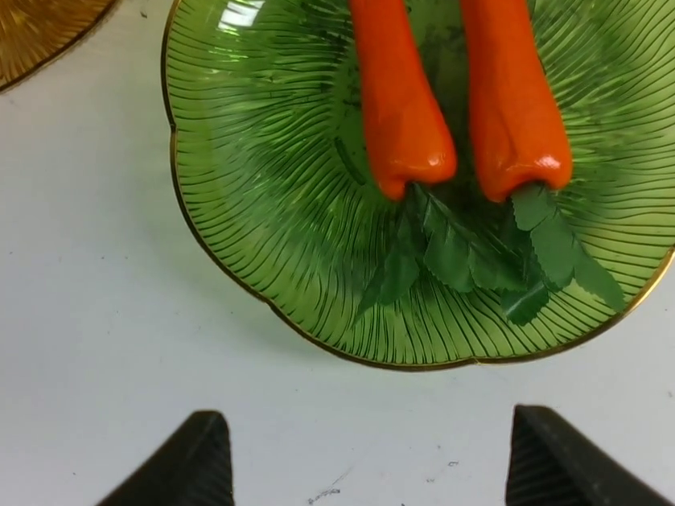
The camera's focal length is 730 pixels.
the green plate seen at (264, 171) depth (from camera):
35.9 centimeters
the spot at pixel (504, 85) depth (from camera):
31.8 centimeters
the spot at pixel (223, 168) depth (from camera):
35.0 centimeters
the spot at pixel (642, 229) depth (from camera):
31.7 centimeters
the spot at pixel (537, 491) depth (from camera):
10.0 centimeters
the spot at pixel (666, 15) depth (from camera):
32.8 centimeters
